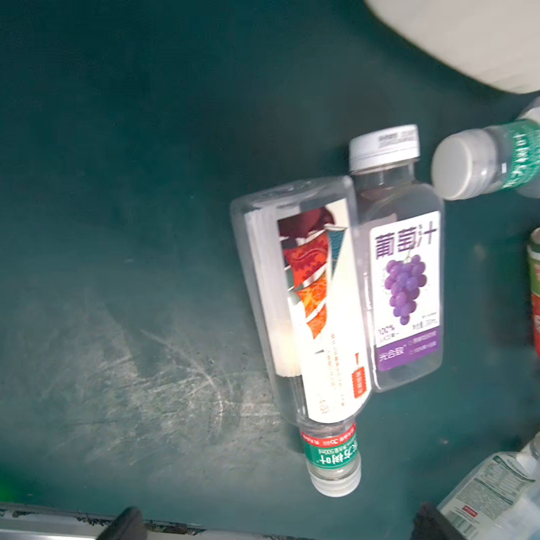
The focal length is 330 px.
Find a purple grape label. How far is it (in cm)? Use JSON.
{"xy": [404, 243], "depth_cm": 21.2}
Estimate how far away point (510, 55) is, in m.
0.19
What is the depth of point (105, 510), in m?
0.24
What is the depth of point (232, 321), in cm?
22.9
